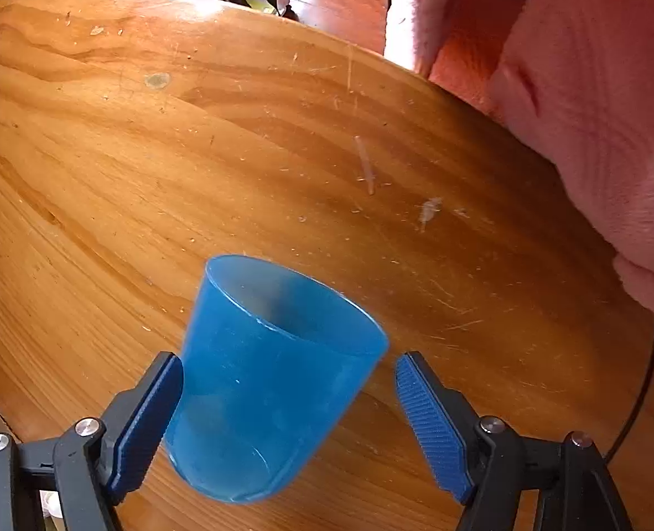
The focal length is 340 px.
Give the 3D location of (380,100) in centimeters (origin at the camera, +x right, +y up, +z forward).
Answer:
(2.6, 7.2, 13.7)

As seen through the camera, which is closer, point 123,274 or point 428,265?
point 428,265

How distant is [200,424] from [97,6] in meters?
0.271

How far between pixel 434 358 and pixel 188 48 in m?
0.202

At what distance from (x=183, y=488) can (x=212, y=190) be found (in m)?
0.206

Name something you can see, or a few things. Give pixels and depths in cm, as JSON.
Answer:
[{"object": "wooden table", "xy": [229, 146], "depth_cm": 14.9}, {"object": "translucent blue plastic cup", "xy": [268, 385], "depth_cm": 9.7}]

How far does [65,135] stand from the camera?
0.162 meters

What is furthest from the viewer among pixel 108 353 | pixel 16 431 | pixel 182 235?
pixel 16 431

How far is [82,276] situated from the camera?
0.573ft

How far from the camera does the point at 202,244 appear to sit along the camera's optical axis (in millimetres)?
159

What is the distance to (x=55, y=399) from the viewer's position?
0.661 feet

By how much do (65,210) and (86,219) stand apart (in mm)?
23

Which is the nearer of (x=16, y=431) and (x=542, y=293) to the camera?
(x=542, y=293)

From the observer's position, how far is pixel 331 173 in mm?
145

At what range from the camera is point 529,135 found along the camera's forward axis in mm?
129

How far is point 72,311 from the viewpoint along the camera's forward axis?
0.593ft

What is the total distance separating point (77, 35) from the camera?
0.150 m

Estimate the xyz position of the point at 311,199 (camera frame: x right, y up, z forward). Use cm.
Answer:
(-0.6, 2.9, 14.8)
